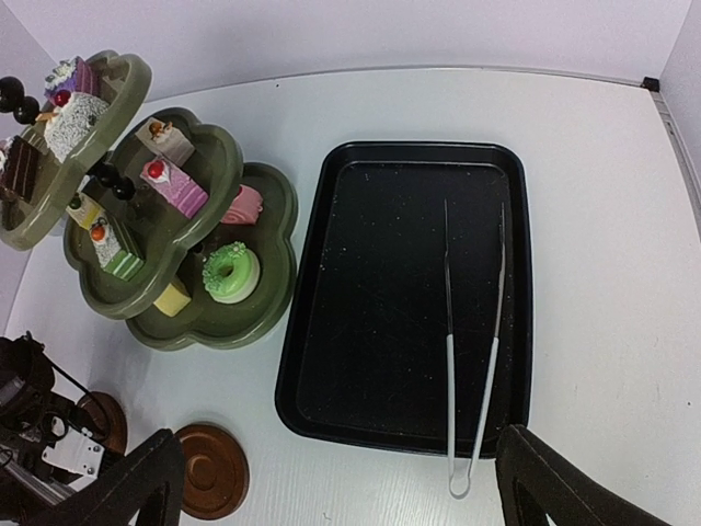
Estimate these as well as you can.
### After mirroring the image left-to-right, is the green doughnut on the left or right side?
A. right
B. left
A

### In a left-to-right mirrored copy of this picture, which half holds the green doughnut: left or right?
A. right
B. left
A

